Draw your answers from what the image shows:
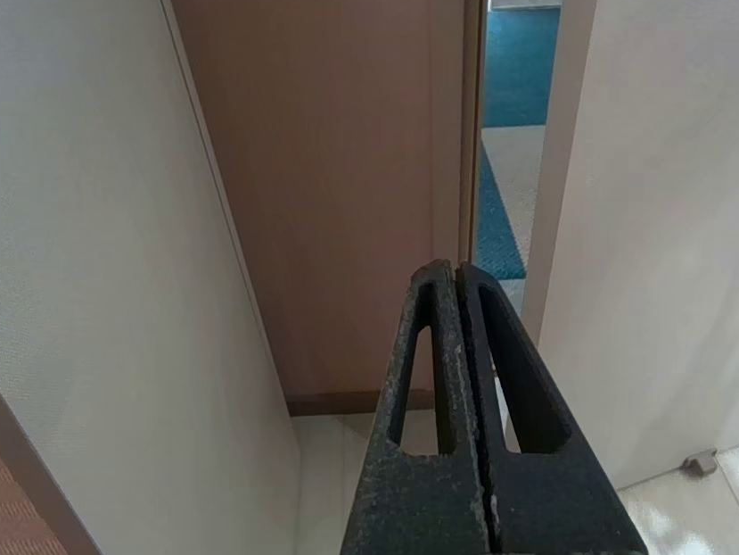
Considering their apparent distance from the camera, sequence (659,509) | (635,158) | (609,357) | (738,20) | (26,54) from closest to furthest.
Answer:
(26,54) < (738,20) < (635,158) < (609,357) < (659,509)

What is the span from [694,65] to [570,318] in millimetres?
244

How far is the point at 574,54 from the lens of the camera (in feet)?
1.450

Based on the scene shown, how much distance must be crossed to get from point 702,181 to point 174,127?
46.9cm

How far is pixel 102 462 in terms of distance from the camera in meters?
0.353

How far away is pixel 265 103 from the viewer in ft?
2.316

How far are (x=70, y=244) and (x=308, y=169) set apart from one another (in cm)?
45.2

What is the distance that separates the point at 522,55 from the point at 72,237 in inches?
71.60

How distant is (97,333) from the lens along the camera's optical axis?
364 mm

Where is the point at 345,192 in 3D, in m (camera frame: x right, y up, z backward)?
(-0.031, 0.116, -0.795)

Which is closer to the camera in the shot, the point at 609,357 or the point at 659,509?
the point at 609,357

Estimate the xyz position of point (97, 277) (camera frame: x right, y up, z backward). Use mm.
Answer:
(-170, 0, -371)

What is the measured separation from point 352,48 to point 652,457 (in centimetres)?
67.9

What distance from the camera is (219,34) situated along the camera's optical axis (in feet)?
2.115

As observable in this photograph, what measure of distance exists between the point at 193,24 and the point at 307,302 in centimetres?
42.3

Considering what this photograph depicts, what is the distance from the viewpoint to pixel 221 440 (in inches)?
22.56

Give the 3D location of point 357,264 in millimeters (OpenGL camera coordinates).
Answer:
(-15, 19, -869)

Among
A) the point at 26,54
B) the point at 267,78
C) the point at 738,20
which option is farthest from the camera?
the point at 267,78

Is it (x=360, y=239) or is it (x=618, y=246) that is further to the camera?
(x=360, y=239)

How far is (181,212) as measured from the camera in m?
0.536

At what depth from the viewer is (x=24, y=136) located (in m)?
0.310

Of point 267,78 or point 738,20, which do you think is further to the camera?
point 267,78

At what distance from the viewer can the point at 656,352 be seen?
0.620 meters
